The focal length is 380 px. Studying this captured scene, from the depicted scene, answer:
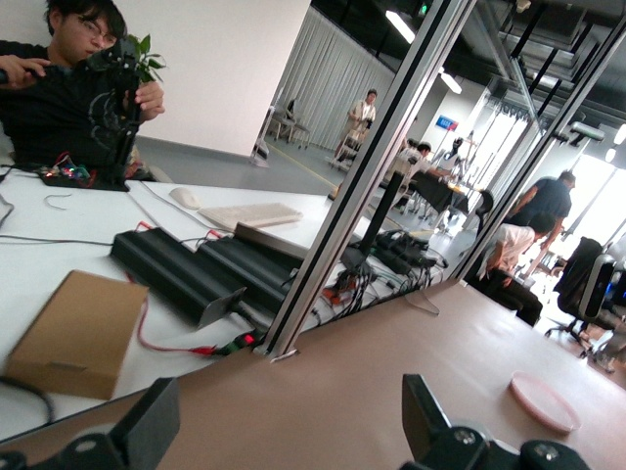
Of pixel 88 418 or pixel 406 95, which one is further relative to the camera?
pixel 406 95

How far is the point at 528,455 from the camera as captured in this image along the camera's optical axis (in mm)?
94

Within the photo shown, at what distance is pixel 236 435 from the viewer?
1.687ft

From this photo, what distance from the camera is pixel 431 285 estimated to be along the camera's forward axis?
1477 millimetres

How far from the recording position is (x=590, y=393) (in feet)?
3.98

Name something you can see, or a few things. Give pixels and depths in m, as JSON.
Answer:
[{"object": "pink plate", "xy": [545, 401], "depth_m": 0.951}]

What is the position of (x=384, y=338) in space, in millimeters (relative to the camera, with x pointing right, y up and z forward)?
(170, -244, 934)

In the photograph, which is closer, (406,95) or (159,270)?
(406,95)

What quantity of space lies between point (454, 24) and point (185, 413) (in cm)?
62.9

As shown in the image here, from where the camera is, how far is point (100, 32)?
1.16 meters

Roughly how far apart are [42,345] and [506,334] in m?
1.37

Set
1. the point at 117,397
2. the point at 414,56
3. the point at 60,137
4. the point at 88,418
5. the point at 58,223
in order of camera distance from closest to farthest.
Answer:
the point at 88,418, the point at 117,397, the point at 414,56, the point at 58,223, the point at 60,137

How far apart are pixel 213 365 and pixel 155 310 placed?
14.2 centimetres

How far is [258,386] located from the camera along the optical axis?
0.61 m

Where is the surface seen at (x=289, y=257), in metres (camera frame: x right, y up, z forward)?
(-0.065, -0.043, 0.920)

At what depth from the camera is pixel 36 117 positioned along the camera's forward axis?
3.675ft

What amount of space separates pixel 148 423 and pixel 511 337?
4.816 feet

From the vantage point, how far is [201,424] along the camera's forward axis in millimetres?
506
